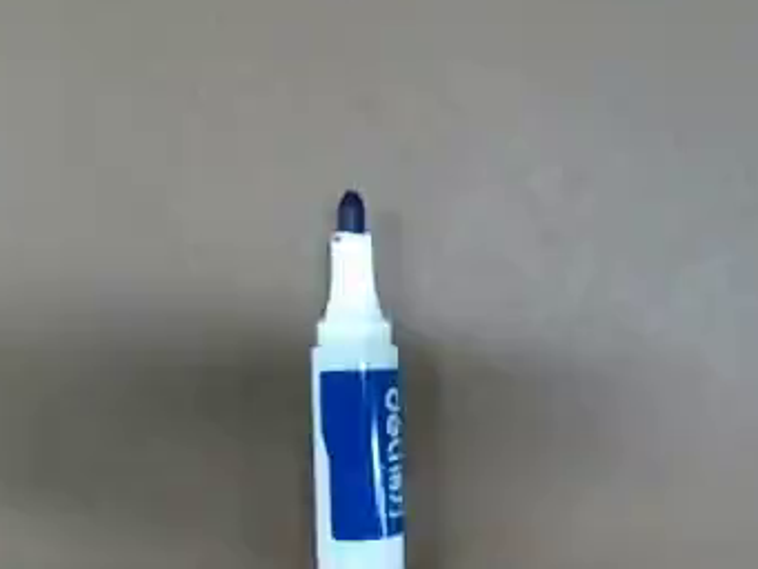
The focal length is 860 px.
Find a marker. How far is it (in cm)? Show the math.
Pixel: (358, 414)
Edge pixels: (317, 552), (403, 551)
Size in pixels = sqrt((403 - 317)^2 + (552 - 551)^2) = 86 px
Physical size: about 1.4 cm
Distance from the camera = focal length * physical size / size in pixels = 860 * 1.4 / 86 = 14.0 cm
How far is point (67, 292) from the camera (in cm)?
15.4
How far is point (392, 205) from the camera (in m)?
0.151
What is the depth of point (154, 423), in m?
0.154
